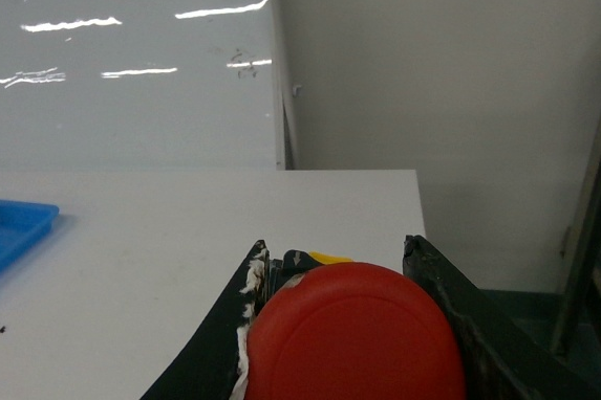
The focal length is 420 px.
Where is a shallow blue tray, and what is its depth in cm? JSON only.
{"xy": [18, 224], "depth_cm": 71.5}
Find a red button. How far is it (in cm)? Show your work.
Pixel: (357, 332)
Endpoints: (250, 331), (451, 331)
Apparent size = 451 − 250 = 201 px
True size ≈ 3.5 cm
Distance from the camera = focal length × true size ÷ apparent size = 420 × 3.5 ÷ 201 = 7.3 cm
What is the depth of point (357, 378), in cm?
6.3
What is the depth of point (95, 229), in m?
0.68
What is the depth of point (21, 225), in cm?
71.1
